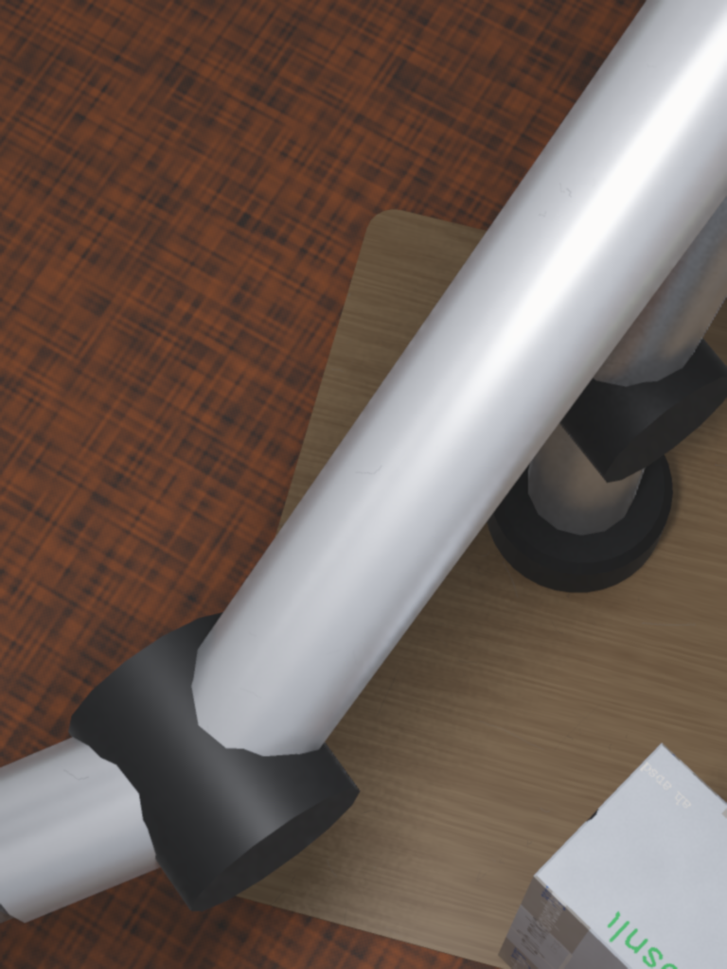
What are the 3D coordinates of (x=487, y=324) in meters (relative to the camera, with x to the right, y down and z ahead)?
(0.032, -0.041, 0.556)

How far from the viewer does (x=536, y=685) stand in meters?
0.920

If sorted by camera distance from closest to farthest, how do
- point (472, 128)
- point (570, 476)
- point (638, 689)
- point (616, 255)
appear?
point (616, 255)
point (570, 476)
point (638, 689)
point (472, 128)

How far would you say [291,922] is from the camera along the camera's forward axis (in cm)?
89.0

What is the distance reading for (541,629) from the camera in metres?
0.928

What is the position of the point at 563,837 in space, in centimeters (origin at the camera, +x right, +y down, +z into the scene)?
(8.3, 14.7, 89.9)

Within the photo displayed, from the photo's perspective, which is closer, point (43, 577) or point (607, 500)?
point (607, 500)

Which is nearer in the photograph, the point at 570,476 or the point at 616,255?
the point at 616,255

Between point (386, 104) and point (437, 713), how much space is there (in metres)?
0.293

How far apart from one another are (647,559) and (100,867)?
0.375 metres

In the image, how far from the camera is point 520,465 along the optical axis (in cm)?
57.8

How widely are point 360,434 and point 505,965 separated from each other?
1.215ft

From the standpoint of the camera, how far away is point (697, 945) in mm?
681

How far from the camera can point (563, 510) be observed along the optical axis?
2.895 feet

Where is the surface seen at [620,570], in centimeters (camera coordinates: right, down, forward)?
(10.8, 3.6, 90.9)

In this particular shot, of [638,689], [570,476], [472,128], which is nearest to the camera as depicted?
[570,476]

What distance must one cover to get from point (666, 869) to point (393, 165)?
0.423 m

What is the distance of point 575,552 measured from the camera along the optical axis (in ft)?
2.963

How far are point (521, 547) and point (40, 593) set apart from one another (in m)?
0.209

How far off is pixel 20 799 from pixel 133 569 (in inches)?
12.63

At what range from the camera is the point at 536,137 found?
1008mm

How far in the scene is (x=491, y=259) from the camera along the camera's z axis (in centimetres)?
55.7
